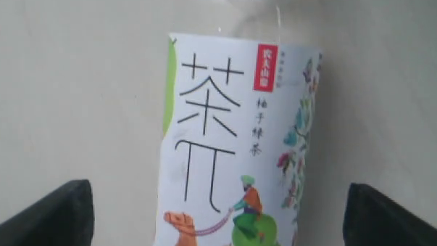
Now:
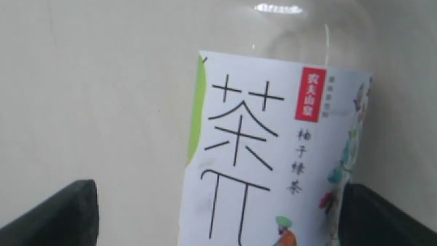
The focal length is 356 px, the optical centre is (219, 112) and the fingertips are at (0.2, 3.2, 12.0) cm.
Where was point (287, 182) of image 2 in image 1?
[249, 145]
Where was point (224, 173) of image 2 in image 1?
[195, 142]
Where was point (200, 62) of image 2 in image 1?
[170, 43]
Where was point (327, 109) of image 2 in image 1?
[280, 80]
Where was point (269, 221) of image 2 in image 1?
[236, 180]
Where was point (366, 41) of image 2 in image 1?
[315, 22]
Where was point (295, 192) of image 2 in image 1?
[256, 154]
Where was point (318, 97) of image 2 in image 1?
[272, 70]
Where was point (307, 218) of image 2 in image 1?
[267, 175]
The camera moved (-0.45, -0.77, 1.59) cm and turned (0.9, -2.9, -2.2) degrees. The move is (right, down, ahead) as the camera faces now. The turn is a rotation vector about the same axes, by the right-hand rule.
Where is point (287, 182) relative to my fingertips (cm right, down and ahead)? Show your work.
Match in image 1: (249, 145)
Lens distortion: small
With the camera's turn undone = (249, 145) rotated by (-0.9, 2.9, 2.2) degrees = (266, 152)
Disparity in y = 152 - 182 = -30 px
Pixels from centre = 152 - 112 = 40 px
Depth = (focal length * move down - pixels from centre * move ahead) / disparity = (356 * (-0.77) - 40 * 1.59) / (-30) = (-274.12 - 63.6) / (-30) = -337.72 / (-30) = 11.3 cm
Right of the camera = (x - centre x) * depth / focal length = (287 - 219) * 11.3 / 356 = 2.2 cm
Down from the camera = (y - centre y) * depth / focal length = (182 - 112) * 11.3 / 356 = 2.2 cm
From the fingertips = (right, down, depth) - fingertips = (2.2, 2.2, 11.3) - (0.2, 3.2, 12.0) = (2.0, -1.0, -0.7) cm
Between the fingers? maybe
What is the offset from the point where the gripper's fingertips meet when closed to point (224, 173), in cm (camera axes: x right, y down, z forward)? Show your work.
Match in image 1: (195, 142)
Lens distortion: small
With the camera's turn undone = (195, 142) rotated by (-0.9, 2.9, 2.2) degrees = (212, 147)
Disparity in y = 147 - 173 = -26 px
Pixels from centre = 147 - 112 = 35 px
Depth = (focal length * move down - pixels from centre * move ahead) / disparity = (356 * (-0.77) - 35 * 1.59) / (-26) = (-274.12 - 55.65) / (-26) = -329.77 / (-26) = 12.7 cm
Right of the camera = (x - centre x) * depth / focal length = (224 - 219) * 12.7 / 356 = 0.2 cm
Down from the camera = (y - centre y) * depth / focal length = (173 - 112) * 12.7 / 356 = 2.2 cm
From the fingertips = (right, down, depth) - fingertips = (0.2, 2.2, 12.7) - (0.2, 3.2, 12.0) = (0.0, -1.0, 0.7) cm
Between the fingers? maybe
